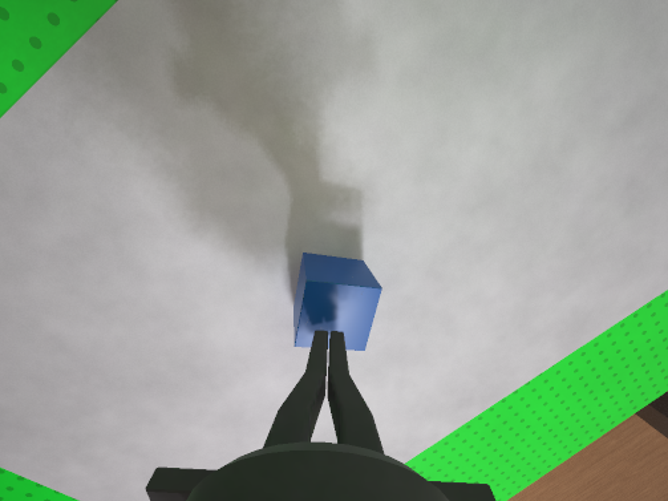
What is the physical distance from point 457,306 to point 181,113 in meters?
0.22

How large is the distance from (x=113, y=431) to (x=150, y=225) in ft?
0.55

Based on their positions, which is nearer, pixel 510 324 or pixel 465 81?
pixel 465 81

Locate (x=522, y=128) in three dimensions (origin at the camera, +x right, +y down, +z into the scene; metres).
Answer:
(0.118, -0.077, 0.171)

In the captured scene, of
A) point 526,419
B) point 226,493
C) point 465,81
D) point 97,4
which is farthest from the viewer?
point 526,419

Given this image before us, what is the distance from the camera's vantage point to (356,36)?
0.462 ft

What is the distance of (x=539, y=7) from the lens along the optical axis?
0.15 m

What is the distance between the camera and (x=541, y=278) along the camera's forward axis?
0.21m

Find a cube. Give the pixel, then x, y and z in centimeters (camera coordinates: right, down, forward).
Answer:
[335, 299], at (0.1, 2.6, 14.4)

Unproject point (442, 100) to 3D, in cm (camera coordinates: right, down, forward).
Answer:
(6.3, -8.7, 15.8)

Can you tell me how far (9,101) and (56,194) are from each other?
0.04 meters

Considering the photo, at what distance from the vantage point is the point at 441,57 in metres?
0.15

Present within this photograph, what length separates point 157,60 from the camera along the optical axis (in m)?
0.13

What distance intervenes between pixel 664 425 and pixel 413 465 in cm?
241.2

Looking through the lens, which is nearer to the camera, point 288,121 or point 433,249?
point 288,121

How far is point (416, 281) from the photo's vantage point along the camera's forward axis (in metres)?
0.20

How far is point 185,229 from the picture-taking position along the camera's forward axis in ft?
0.53

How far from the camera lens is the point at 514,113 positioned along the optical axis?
0.17 m
